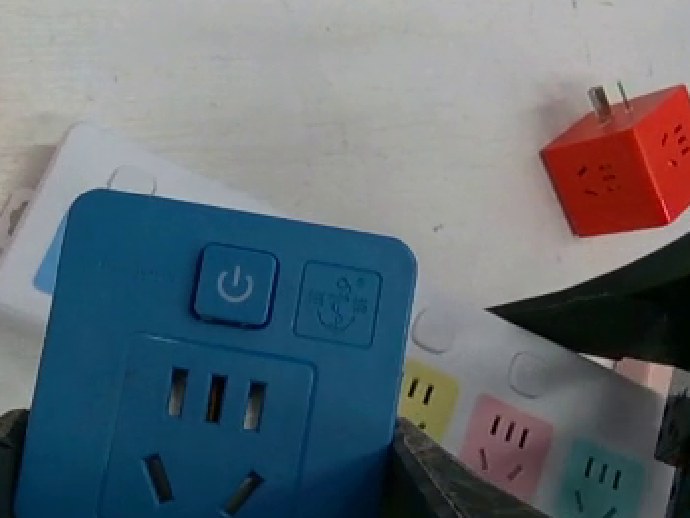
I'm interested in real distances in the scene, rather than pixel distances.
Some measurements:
A straight line from the point at 131,62 to the point at 246,68 would be 5.6cm long.
distance from the point at 554,509 to the point at 611,181 is roughly 21.8cm
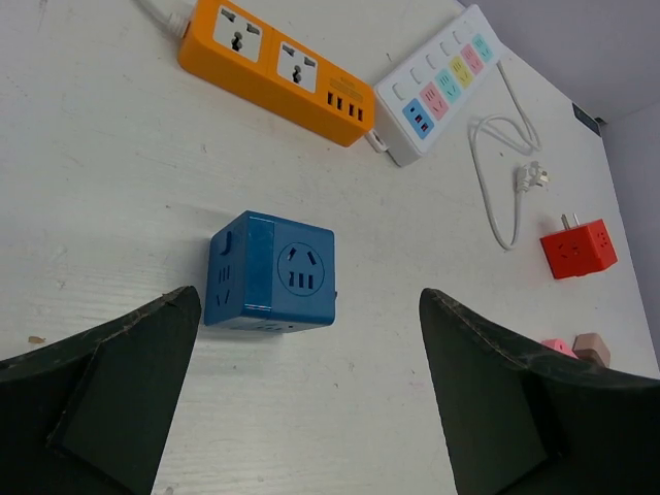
A straight line from the point at 168,406 to the point at 328,361 would be 18.3cm long.
distance from the point at 111,361 to the point at 240,179 is roughly 21.5cm
